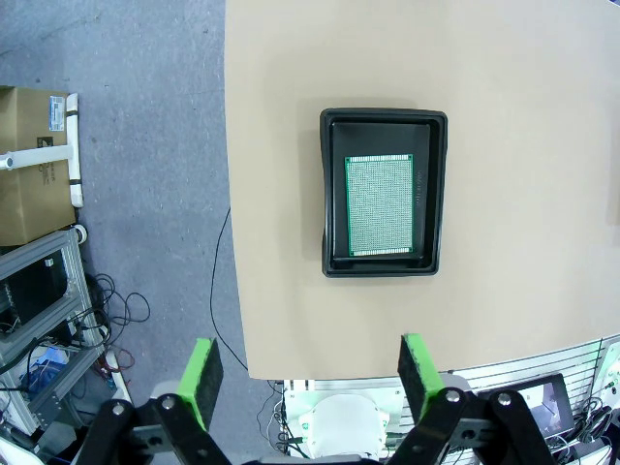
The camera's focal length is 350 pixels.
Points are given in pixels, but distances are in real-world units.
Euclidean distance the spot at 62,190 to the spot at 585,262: 167.1cm.
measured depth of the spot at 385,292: 43.8cm.
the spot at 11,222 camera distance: 95.9cm.
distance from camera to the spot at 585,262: 42.5cm.
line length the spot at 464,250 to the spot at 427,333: 12.7cm.
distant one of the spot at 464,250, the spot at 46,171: The spot at 46,171.
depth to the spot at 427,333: 45.6cm.
